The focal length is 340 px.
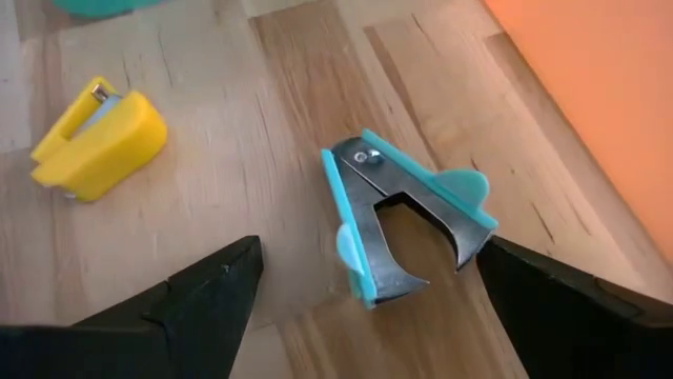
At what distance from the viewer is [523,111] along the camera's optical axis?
12.8 cm

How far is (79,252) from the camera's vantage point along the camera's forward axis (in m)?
0.10

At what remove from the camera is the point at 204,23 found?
128 mm

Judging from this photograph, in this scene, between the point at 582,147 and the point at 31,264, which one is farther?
the point at 582,147

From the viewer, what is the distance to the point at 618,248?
0.12 m

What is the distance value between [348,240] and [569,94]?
10.2cm

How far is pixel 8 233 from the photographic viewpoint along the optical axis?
10.0cm

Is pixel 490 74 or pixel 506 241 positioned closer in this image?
pixel 506 241

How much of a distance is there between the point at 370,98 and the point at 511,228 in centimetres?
6.6

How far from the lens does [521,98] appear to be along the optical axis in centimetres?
13.0

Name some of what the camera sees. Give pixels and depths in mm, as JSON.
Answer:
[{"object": "teal staple remover", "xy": [366, 202], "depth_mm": 99}, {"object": "yellow mini stapler", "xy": [100, 137], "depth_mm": 100}]

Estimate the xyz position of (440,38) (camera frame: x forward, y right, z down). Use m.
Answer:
(0.135, 0.039, -0.060)

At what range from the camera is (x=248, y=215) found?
0.11m

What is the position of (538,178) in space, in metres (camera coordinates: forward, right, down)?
(0.120, 0.070, -0.004)

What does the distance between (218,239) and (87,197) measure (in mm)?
42

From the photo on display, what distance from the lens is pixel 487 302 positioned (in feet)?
0.35

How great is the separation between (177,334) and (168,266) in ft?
0.15
